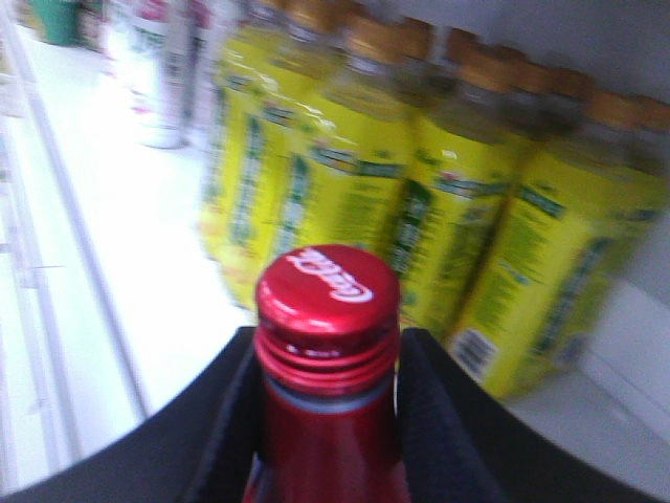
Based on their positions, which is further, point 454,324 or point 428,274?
point 454,324

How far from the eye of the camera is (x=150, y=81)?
1.897ft

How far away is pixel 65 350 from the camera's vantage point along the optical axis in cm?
31.9

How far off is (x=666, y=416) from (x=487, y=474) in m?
0.405

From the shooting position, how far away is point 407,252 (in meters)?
0.326

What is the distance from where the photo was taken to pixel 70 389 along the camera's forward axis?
0.296m

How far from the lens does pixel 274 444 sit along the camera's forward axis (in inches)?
2.78

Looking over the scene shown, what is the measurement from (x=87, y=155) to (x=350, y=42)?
0.369 meters

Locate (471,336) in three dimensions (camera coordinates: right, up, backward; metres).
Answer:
(0.097, -0.071, -0.364)

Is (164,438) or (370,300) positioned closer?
(164,438)

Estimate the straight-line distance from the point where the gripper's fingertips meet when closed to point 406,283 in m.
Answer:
0.217

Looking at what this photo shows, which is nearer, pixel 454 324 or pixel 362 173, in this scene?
pixel 362 173

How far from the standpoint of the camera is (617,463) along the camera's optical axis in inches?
14.72

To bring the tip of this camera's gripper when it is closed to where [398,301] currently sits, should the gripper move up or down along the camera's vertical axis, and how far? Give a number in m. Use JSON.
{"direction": "up", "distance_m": 0.018}

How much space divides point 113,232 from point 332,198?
23.8cm

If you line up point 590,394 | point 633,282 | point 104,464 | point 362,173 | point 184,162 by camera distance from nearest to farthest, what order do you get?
point 104,464
point 362,173
point 633,282
point 590,394
point 184,162

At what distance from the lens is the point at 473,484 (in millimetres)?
61

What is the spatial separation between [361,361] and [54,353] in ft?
0.970

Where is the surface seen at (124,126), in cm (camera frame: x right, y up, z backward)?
(-25.2, 13.2, -62.2)

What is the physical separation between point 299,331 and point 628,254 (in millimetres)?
371

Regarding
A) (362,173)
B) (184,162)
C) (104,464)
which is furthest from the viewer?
(184,162)

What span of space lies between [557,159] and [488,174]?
5.0cm

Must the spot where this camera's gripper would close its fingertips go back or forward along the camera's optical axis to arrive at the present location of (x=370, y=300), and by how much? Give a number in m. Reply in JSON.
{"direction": "back", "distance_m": 0.029}

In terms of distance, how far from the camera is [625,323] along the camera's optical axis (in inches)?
15.82

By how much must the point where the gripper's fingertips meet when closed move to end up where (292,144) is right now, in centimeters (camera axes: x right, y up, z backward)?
(-2.4, 8.3, -17.8)

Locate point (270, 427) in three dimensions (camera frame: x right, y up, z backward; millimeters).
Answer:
(-9, -28, -76)

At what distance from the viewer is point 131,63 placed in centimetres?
57.8
